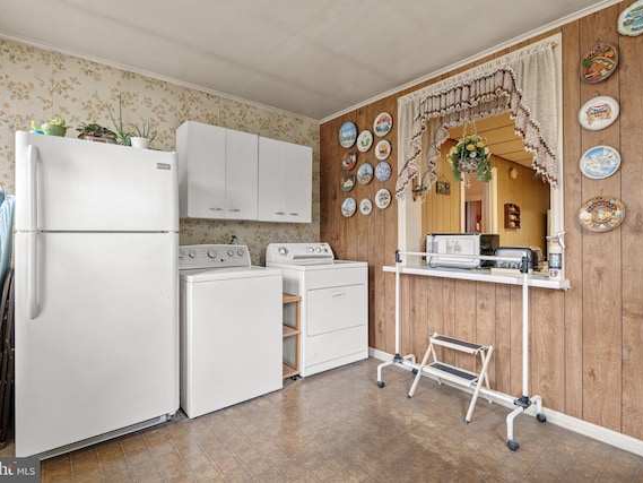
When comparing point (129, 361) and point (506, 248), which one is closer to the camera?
point (129, 361)

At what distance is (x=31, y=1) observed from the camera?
201cm

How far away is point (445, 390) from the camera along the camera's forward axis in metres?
2.70

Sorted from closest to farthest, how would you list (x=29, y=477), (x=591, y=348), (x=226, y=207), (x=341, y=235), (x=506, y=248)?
(x=29, y=477), (x=591, y=348), (x=506, y=248), (x=226, y=207), (x=341, y=235)

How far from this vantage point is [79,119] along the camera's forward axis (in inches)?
102

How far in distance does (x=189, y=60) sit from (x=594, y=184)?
9.56 ft

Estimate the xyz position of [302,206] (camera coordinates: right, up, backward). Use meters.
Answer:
(-0.19, 0.35, -3.44)

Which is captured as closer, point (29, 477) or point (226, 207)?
point (29, 477)

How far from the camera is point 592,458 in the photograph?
1860mm

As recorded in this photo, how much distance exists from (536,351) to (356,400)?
1.27 m

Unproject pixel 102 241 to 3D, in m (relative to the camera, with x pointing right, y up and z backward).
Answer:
(-1.24, 0.00, -1.96)

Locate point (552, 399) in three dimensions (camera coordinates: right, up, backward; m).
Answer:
(1.49, -1.02, -2.22)

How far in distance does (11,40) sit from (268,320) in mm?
2602

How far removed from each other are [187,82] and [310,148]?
1.23 m

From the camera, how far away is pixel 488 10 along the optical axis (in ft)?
6.81

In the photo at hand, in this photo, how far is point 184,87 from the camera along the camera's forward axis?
3073 millimetres

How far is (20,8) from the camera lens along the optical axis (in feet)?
6.77

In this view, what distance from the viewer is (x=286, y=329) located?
3.00 m

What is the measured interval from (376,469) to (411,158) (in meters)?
2.28

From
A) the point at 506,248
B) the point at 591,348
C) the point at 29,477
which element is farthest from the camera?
the point at 506,248

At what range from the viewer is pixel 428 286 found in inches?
117

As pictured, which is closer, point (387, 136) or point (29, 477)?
point (29, 477)

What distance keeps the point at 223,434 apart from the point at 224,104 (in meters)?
2.77
